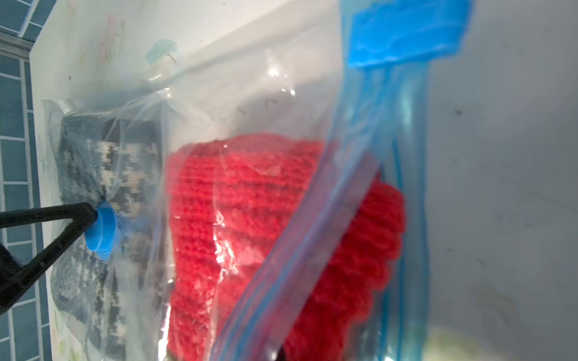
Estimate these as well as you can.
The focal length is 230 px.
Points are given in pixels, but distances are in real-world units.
**Question:** Distance between point [534, 165] and point [551, 212] please
**Answer:** 0.015 m

**Question:** Tell which is farther away: point [128, 9] or point [534, 165].
(A) point [534, 165]
(B) point [128, 9]
**Answer:** (B) point [128, 9]

**Question:** point [29, 121] or point [471, 129] nearer to camera
(A) point [471, 129]
(B) point [29, 121]
**Answer:** (A) point [471, 129]

**Question:** What is the Euclidean distance between point [29, 121] and point [482, 275]?
(A) 1.426 m
(B) 0.821 m
**Answer:** (B) 0.821 m

**Question:** Estimate the distance from the camera to point [526, 84].
(A) 0.047 m
(B) 0.017 m
(C) 0.077 m
(D) 0.029 m
**Answer:** (C) 0.077 m

